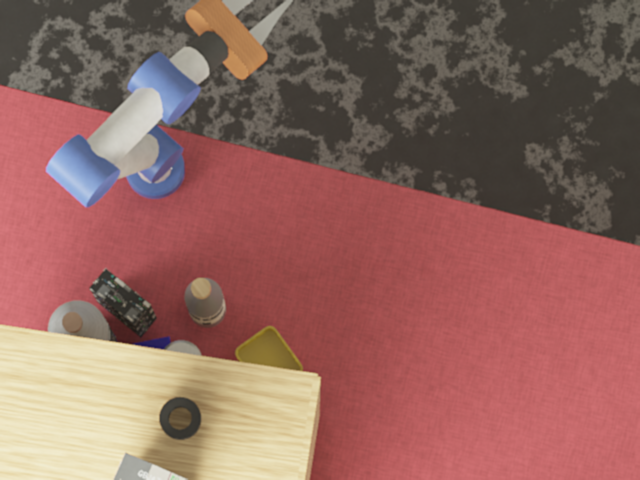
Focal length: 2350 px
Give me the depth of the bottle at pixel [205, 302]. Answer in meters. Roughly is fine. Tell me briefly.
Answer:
Close to 3.6 metres.
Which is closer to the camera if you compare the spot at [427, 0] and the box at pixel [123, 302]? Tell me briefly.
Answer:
The box at pixel [123, 302] is in front.
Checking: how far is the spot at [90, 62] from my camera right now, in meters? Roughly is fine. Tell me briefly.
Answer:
4.7 metres, roughly.
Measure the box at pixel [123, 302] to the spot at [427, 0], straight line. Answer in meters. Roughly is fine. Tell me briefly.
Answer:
They're about 1.3 metres apart.
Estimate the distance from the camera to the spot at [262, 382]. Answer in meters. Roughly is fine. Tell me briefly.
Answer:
The spot at [262, 382] sits about 3.3 metres away.
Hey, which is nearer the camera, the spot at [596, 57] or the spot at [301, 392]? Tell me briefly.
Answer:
The spot at [301, 392] is nearer.
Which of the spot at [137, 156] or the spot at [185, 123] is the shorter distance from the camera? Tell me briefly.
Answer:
The spot at [137, 156] is nearer.
